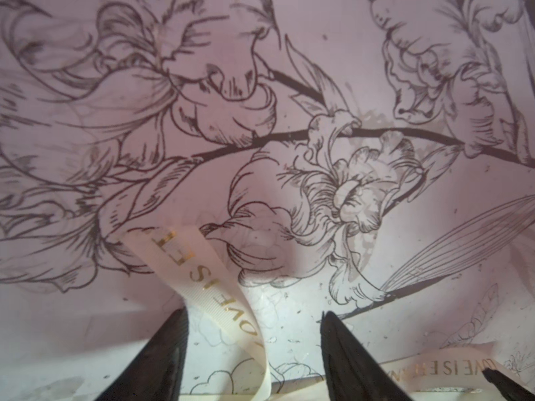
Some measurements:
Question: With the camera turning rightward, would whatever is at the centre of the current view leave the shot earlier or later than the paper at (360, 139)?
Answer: earlier

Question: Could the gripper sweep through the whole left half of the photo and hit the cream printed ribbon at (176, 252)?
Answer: yes

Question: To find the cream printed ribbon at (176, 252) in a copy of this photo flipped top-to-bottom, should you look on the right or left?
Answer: left

